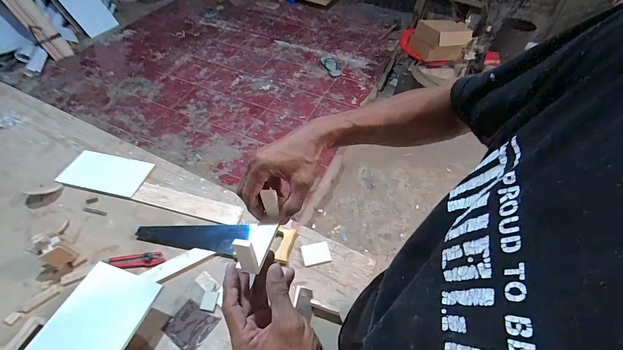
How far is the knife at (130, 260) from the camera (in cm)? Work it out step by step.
Edge pixels: (103, 261), (163, 255)
Physical size across the view ≈ 14.9 cm
Size in pixels = sqrt((163 - 103)^2 + (261 - 255)^2) = 60 px
Focal length ≈ 280 px
Depth = focal length * physical size / size in pixels = 280 * 14.9 / 60 = 69.5 cm
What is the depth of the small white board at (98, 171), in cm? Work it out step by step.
Edge pixels: (54, 180), (154, 164)
Physical size across the view ≈ 31.0 cm
Size in pixels = sqrt((154 - 54)^2 + (180 - 164)^2) = 101 px
Depth = focal length * physical size / size in pixels = 280 * 31.0 / 101 = 85.9 cm
